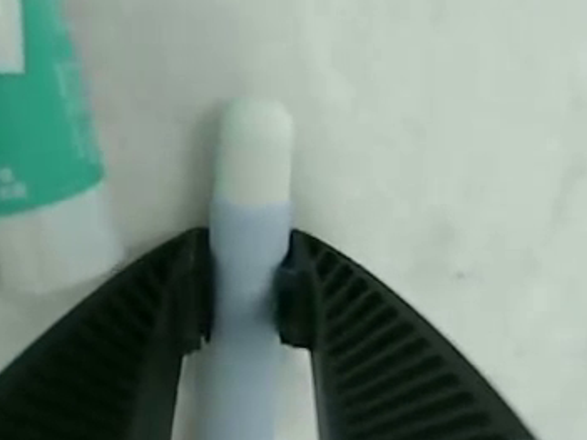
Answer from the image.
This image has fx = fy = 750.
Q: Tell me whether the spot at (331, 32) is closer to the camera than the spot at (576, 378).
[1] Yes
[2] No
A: [1] Yes
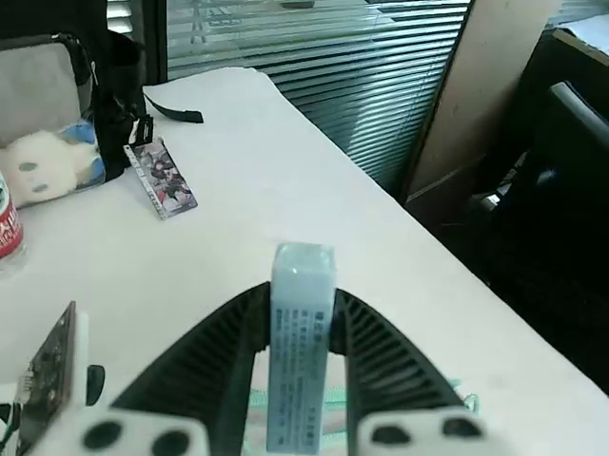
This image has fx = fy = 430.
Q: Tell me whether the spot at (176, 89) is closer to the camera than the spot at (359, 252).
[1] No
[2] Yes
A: [1] No
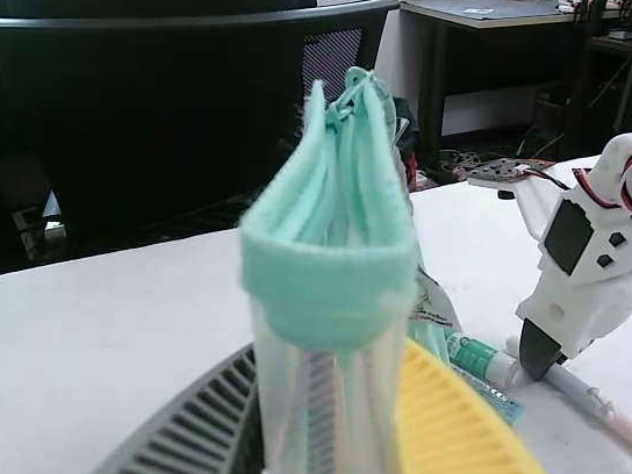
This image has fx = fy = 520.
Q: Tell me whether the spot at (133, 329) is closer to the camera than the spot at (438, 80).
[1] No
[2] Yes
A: [2] Yes
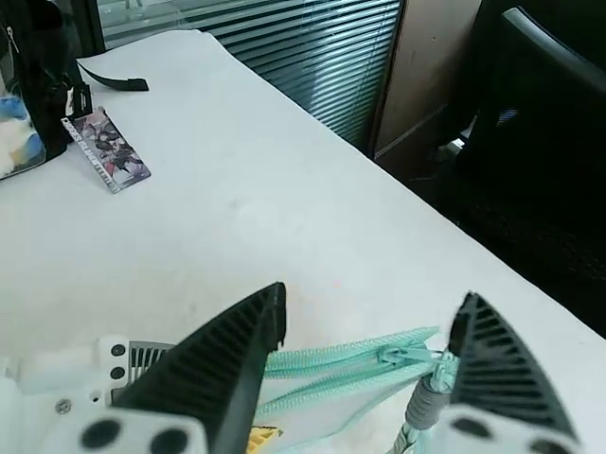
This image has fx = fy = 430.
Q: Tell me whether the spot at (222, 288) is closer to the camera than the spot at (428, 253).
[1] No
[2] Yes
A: [2] Yes
